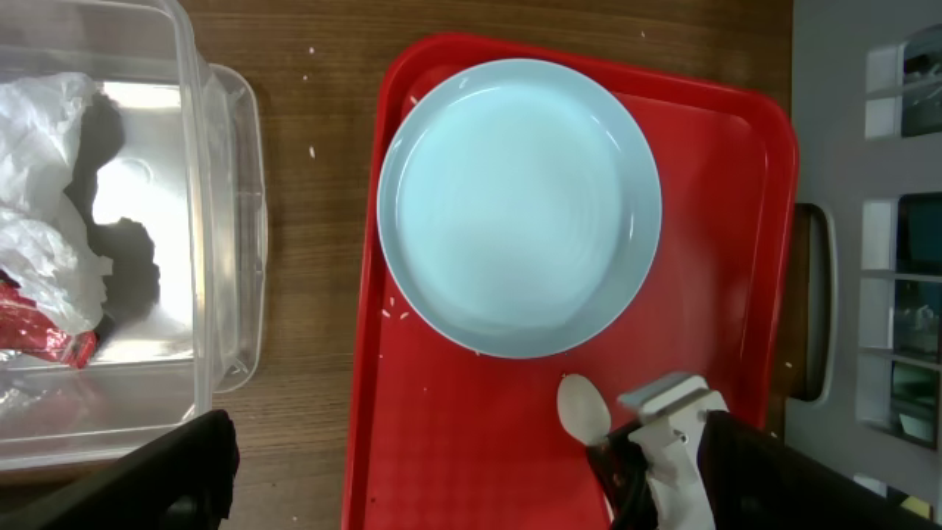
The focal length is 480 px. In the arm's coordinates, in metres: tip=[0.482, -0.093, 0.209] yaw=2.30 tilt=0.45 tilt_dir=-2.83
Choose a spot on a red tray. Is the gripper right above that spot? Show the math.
Red tray: at (465, 461)
Where the gripper would land: (404, 303)
Gap right in the picture ≈ 0.042 m
Gap up in the picture ≈ -0.110 m
Picture right, in the arm's axes = (cos(yaw), sin(yaw)) = (cos(2.30), sin(2.30)) = (-0.666, 0.746)
Picture up, in the arm's axes = (-sin(yaw), cos(yaw)) = (-0.746, -0.666)
Move = gap right · picture right + gap up · picture up = 0.042 · (-0.666, 0.746) + (-0.110) · (-0.746, -0.666) = (0.054, 0.105) m
Goal = tip + move = (0.482, -0.093) + (0.054, 0.105) = (0.536, 0.012) m
Length of the move = √(0.054² + 0.105²) = 0.118 m
Lined up (within 0.02 m)? 0.118 ≥ 0.02, so no
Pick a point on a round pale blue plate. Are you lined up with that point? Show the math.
Round pale blue plate: at (518, 206)
Where the gripper would land: (404, 303)
Gap right in the picture ≈ 0.075 m
Gap up in the picture ≈ 0.063 m
Picture right, in the arm's axes = (cos(yaw), sin(yaw)) = (cos(2.30), sin(2.30)) = (-0.666, 0.746)
Picture up, in the arm's axes = (-sin(yaw), cos(yaw)) = (-0.746, -0.666)
Move = gap right · picture right + gap up · picture up = 0.075 · (-0.666, 0.746) + 0.063 · (-0.746, -0.666) = (-0.097, 0.014) m
Goal = tip + move = (0.482, -0.093) + (-0.097, 0.014) = (0.385, -0.079) m
Length of the move = √((-0.097)² + 0.014²) = 0.098 m
Lined up (within 0.02 m)? 0.098 ≥ 0.02, so no
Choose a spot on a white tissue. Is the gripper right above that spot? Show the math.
White tissue: at (50, 262)
Where the gripper would land: (404, 303)
Gap right in the picture ≈ -0.169 m
Gap up in the picture ≈ 0.028 m
Picture right, in the arm's axes = (cos(yaw), sin(yaw)) = (cos(2.30), sin(2.30)) = (-0.666, 0.746)
Picture up, in the arm's axes = (-sin(yaw), cos(yaw)) = (-0.746, -0.666)
Move = gap right · picture right + gap up · picture up = -0.169 · (-0.666, 0.746) + 0.028 · (-0.746, -0.666) = (0.092, -0.145) m
Goal = tip + move = (0.482, -0.093) + (0.092, -0.145) = (0.574, -0.238) m
Length of the move = √(0.092² + (-0.145)²) = 0.172 m
Lined up (within 0.02 m)? 0.172 ≥ 0.02, so no
